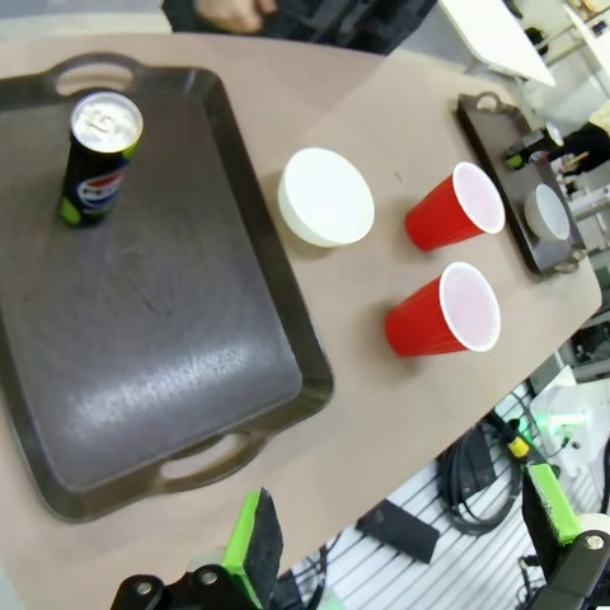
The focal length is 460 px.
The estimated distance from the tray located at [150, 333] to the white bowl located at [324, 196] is 24 centimeters.
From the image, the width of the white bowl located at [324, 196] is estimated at 12 centimeters.
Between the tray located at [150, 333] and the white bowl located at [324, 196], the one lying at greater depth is the white bowl.
